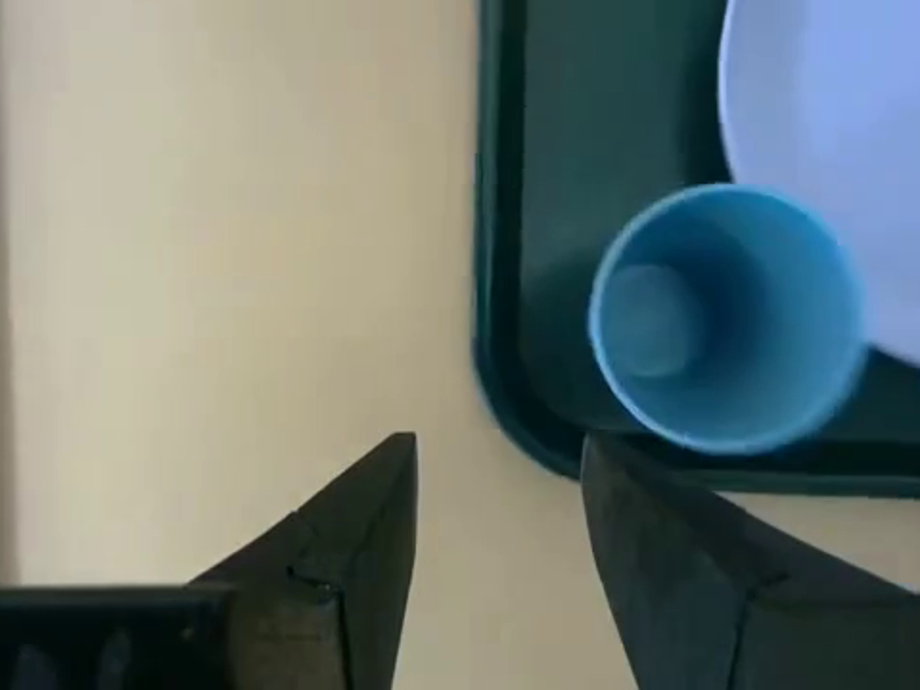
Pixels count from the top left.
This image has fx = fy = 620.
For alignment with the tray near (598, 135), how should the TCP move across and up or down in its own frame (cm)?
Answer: 6.9 centimetres to the right / 5.1 centimetres up
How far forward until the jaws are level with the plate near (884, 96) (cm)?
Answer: 22.8 centimetres
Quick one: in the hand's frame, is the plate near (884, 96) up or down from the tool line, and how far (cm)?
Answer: 7.0 centimetres up
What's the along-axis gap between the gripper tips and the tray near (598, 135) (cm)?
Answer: 24.3 centimetres
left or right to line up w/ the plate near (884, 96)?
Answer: right
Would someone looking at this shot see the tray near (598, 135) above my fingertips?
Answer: yes
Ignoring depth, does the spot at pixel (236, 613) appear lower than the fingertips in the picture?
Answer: yes
